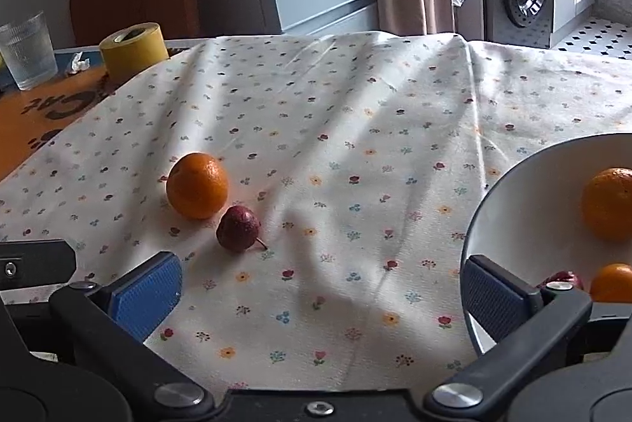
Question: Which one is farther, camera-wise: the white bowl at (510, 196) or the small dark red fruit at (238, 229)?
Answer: The small dark red fruit

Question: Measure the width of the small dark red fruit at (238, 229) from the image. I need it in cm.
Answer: About 2.7 centimeters

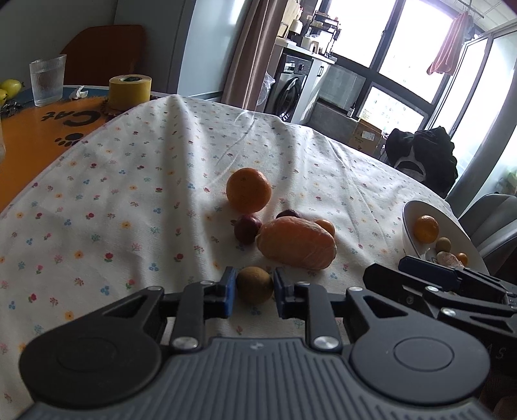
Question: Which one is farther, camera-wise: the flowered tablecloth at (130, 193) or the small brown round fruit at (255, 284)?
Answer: The flowered tablecloth

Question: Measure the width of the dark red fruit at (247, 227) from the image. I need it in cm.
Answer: About 2.1 centimeters

